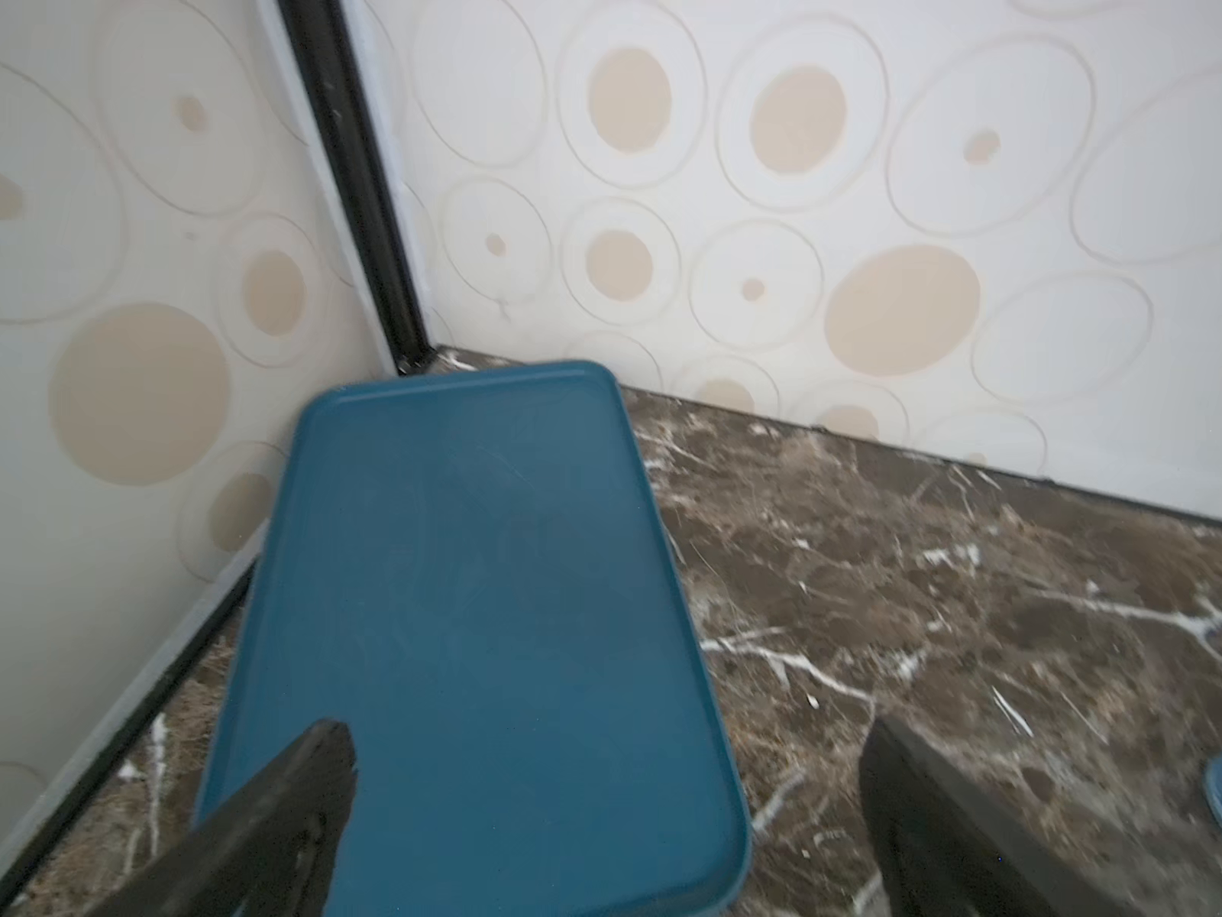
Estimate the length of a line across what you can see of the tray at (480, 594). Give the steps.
True span ≈ 27.9 cm
Edge pixels: (239, 639), (696, 639)
Span in pixels = 696 - 239 = 457 px
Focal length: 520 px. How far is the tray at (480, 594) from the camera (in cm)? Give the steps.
Depth = focal length × true span / span in pixels = 520 × 27.9 / 457 = 31.7 cm
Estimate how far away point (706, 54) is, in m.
0.323
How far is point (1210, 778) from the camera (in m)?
0.287
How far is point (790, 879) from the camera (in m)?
0.255
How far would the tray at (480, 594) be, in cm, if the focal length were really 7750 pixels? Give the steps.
Depth = focal length × true span / span in pixels = 7750 × 27.9 / 457 = 473.1 cm
